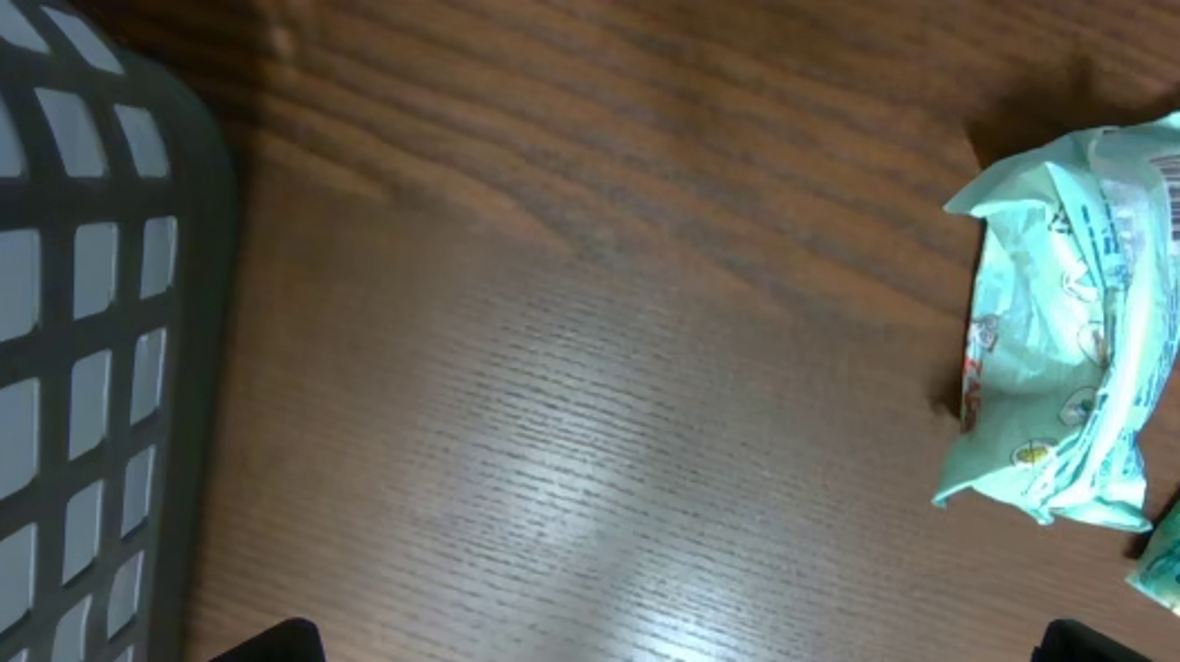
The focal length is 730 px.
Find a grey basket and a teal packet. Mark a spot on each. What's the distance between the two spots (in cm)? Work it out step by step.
Grey basket: at (93, 182), depth ≈ 15.9 cm
Teal packet: at (1095, 205), depth ≈ 18.2 cm
Offset in the image plane ≈ 23.5 cm
Depth offset = 18.2 − 15.9 = 2.3 cm
Straight-line distance = √(offset in the image plane² + depth offset²) = √(23.5² + 2.3²) = 23.6 cm
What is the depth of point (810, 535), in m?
0.26
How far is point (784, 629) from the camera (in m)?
0.27
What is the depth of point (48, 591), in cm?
18.1
